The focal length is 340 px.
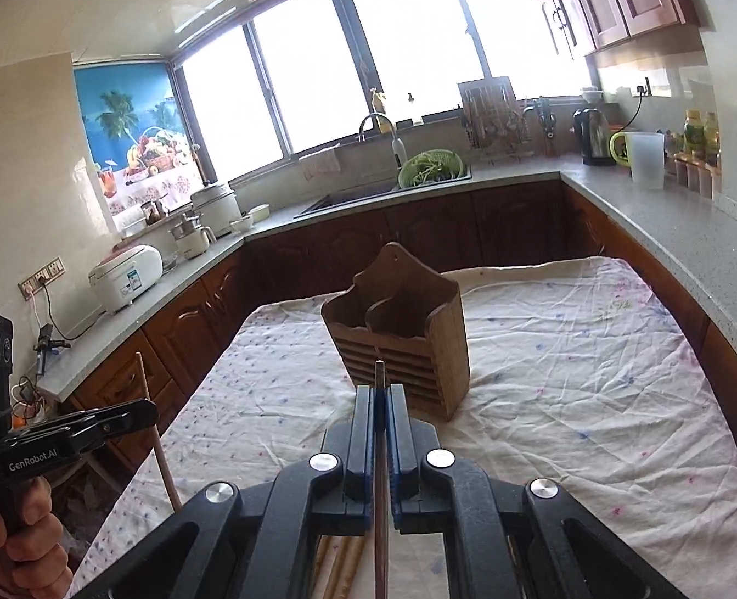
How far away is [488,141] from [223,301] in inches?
55.99

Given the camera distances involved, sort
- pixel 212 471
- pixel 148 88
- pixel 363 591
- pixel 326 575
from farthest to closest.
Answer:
1. pixel 148 88
2. pixel 212 471
3. pixel 326 575
4. pixel 363 591

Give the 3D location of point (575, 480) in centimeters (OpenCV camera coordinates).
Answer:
(19.3, 16.7, 23.8)

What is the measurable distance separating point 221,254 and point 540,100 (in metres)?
1.642

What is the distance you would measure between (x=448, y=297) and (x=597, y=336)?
0.786ft

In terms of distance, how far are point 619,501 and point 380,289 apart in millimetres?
352

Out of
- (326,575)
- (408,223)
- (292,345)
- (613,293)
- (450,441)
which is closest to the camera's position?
(326,575)

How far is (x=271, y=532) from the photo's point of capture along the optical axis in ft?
0.166

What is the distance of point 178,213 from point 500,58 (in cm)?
207.7

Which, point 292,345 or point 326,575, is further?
point 292,345

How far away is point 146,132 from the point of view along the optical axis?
5.501ft

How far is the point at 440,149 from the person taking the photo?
1.633 metres

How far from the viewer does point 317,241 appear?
1481mm

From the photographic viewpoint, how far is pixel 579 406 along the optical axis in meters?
0.308

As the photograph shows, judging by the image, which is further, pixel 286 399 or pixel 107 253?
pixel 107 253

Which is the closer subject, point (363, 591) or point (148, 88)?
point (363, 591)

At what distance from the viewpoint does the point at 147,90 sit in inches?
64.20

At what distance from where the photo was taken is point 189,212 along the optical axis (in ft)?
5.755

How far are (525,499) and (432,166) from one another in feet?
5.122

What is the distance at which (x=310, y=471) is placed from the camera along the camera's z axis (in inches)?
2.80

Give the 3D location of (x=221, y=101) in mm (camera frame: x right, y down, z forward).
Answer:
(-1058, -1429, 1964)

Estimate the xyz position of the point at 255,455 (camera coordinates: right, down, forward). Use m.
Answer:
(-0.149, 0.203, 0.391)

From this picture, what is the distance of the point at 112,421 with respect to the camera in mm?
154
